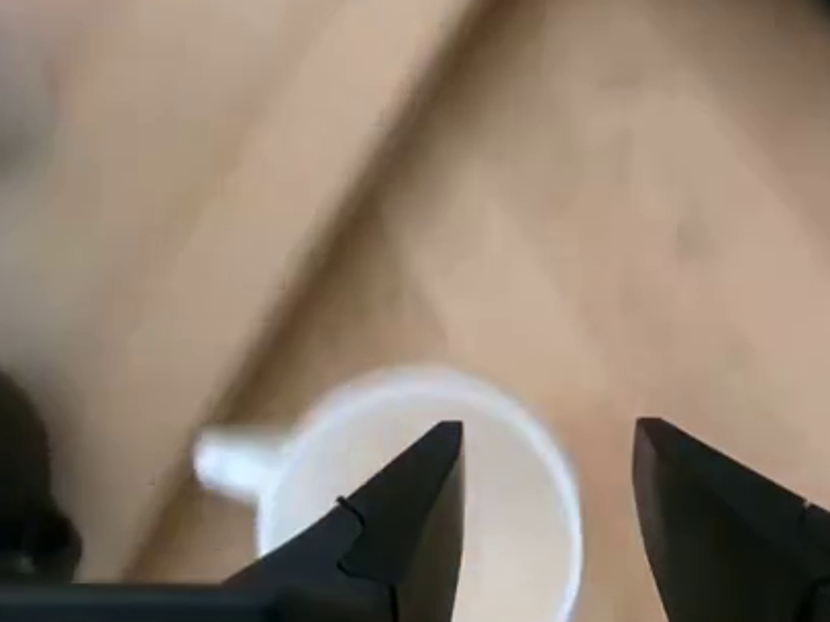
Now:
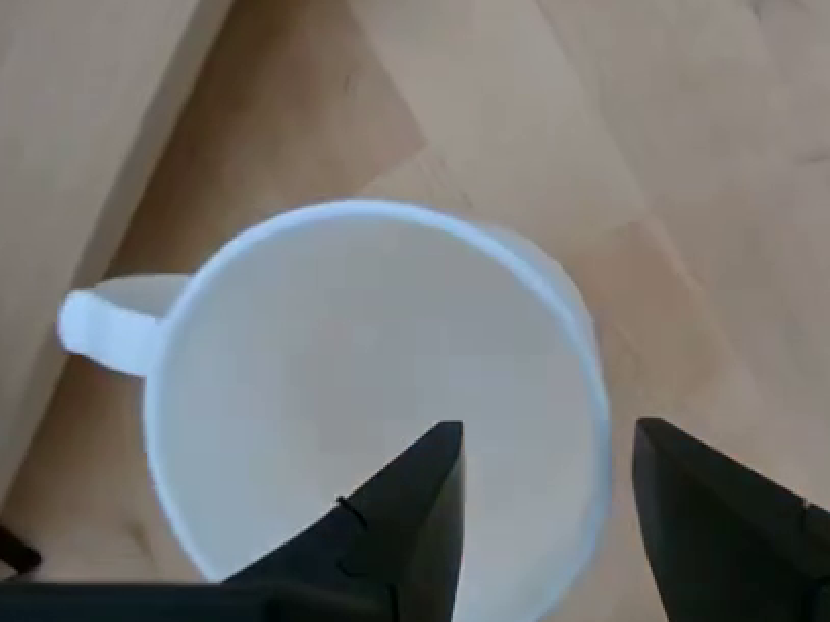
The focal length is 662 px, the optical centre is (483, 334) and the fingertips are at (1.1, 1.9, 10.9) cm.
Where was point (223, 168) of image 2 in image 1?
[299, 356]
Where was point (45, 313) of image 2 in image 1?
[170, 453]
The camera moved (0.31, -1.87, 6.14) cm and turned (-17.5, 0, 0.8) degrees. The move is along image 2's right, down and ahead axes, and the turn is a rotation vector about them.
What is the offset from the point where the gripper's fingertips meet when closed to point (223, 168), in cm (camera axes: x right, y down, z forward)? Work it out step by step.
Same point in image 1: (299, 356)
Lens distortion: small
With the camera's turn undone = (299, 356) rotated by (17.5, 0, -0.8) degrees = (291, 152)
Shift in x = 291 - 223 = 68 px
Pixels from centre = 291 - 483 = -192 px
Depth = (focal length * move right - pixels from centre * move ahead) / shift = (662 * 0.31 - (-192) * 6.14) / 68 = (205.22 - (-1178.88)) / 68 = 1384.1 / 68 = 20.4 cm
Right of the camera = (x - centre x) * depth / focal length = (223 - 483) * 20.4 / 662 = -8.0 cm
Down from the camera = (y - centre y) * depth / focal length = (168 - 334) * 20.4 / 662 = -5.1 cm
Offset = (right, down, depth) - fingertips = (-8.0, -5.1, 20.4) - (1.1, 1.9, 10.9) = (-9.1, -7.0, 9.5) cm
Between the fingers? no
